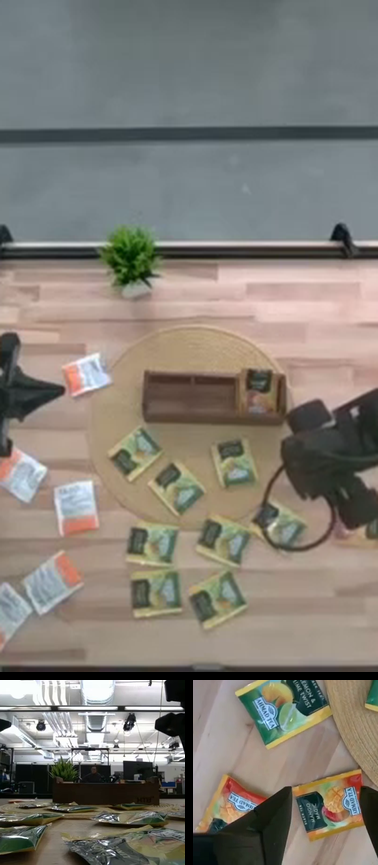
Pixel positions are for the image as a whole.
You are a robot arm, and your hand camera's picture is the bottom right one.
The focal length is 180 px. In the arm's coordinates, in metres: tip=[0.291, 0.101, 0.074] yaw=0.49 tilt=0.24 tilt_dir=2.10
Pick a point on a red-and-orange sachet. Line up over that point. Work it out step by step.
Red-and-orange sachet: pixel (232, 807)
Where the gripper would land: (323, 773)
Error right in the picture ≈ -0.098 m
Error up in the picture ≈ -0.036 m
Picture right, in the arm's axes = (cos(yaw), sin(yaw)) = (cos(0.49), sin(0.49)) = (0.882, 0.471)
Picture up, in the arm's axes = (-sin(yaw), cos(yaw)) = (-0.471, 0.882)
Move = error right × picture right + error up × picture up = -0.098 × (0.882, 0.471) + (-0.036) × (-0.471, 0.882) = (-0.069, -0.078) m
Goal = tip + move = (0.291, 0.101) + (-0.069, -0.078) = (0.222, 0.023) m
Distance to move = √((-0.069)² + (-0.078)²) = 0.104 m
Lined up before the move (within 0.02 m)? 0.104 ≥ 0.02, so no
